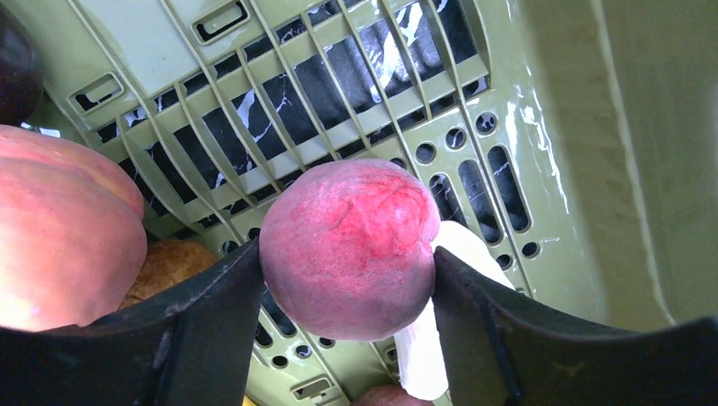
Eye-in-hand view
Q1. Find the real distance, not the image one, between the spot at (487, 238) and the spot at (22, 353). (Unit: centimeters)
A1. Around 19.2 cm

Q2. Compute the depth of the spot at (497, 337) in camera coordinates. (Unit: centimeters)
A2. Around 7.6 cm

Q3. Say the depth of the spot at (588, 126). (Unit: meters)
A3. Around 0.153 m

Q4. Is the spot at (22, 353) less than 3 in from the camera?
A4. Yes

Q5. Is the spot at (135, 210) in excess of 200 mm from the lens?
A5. No

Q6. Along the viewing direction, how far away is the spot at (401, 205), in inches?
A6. Around 4.5 in

